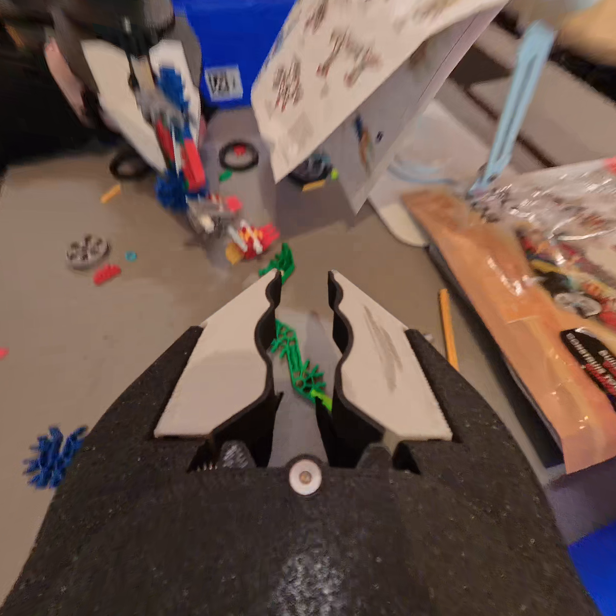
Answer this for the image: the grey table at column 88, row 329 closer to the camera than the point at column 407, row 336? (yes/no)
no
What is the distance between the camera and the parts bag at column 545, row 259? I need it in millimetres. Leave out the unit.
243
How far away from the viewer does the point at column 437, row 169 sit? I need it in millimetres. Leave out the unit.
297
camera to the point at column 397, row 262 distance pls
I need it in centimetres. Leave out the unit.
25.2
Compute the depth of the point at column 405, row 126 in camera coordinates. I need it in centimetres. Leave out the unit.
18.0
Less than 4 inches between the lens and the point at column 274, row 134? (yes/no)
no
